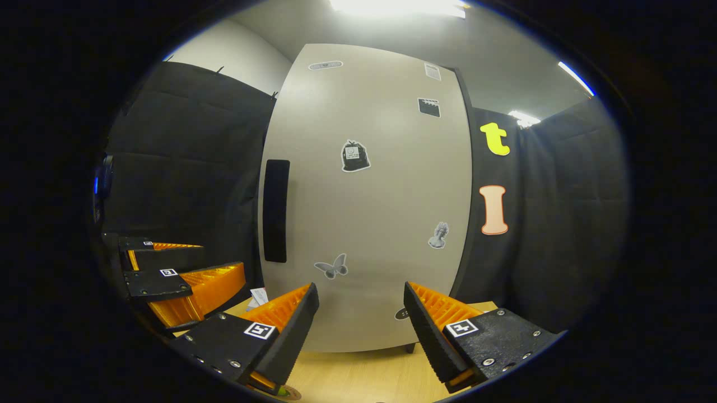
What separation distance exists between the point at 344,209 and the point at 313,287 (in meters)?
0.134

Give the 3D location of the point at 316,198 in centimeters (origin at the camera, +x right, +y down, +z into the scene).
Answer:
(-6.0, -1.1, 24.1)

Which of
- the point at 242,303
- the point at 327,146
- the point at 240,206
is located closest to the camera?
the point at 327,146

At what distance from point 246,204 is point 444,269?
82.5cm

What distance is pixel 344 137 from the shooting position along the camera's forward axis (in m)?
0.243

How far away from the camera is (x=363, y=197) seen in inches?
9.91

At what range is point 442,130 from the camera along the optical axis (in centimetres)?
26.9

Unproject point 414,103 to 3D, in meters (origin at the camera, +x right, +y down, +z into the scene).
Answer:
(0.097, -0.207, 0.260)

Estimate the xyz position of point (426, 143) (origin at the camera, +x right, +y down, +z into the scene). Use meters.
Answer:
(0.110, -0.117, 0.265)

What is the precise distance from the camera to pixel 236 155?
0.683 metres

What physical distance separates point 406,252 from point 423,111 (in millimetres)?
278

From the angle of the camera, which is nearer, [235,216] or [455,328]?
[455,328]

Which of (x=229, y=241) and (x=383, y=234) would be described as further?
(x=229, y=241)

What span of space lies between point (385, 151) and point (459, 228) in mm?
194

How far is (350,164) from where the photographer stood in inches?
9.71

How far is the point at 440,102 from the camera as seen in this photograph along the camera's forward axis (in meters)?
0.269

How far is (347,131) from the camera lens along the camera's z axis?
24.3 centimetres

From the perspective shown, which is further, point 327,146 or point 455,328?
point 327,146

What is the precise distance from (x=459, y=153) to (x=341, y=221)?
0.246 m

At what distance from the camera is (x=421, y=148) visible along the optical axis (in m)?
0.263

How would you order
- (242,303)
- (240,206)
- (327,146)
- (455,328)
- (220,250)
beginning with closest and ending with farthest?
1. (455,328)
2. (327,146)
3. (242,303)
4. (220,250)
5. (240,206)

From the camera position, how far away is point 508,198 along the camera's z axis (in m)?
0.715

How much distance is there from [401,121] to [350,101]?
0.091m
